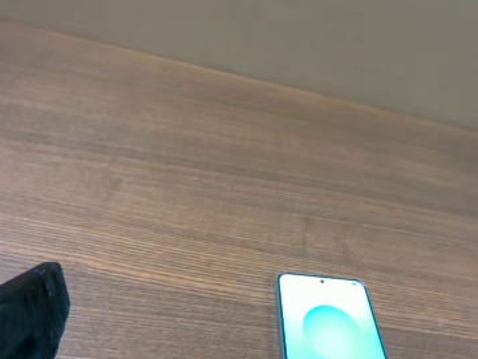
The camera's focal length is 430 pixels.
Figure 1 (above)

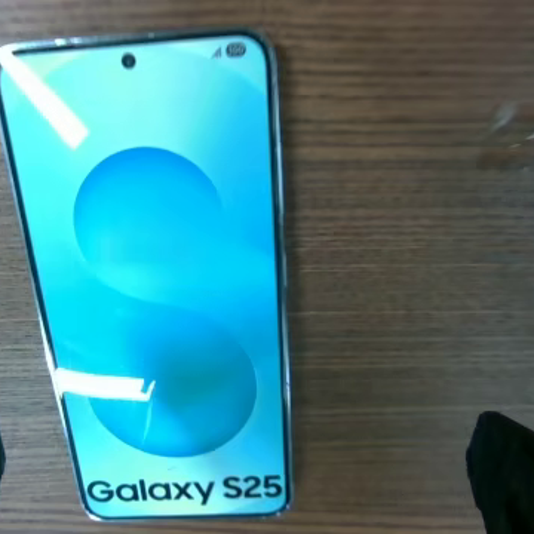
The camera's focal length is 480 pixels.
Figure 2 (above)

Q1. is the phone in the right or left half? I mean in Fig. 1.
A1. right

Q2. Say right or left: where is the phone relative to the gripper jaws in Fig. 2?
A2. left

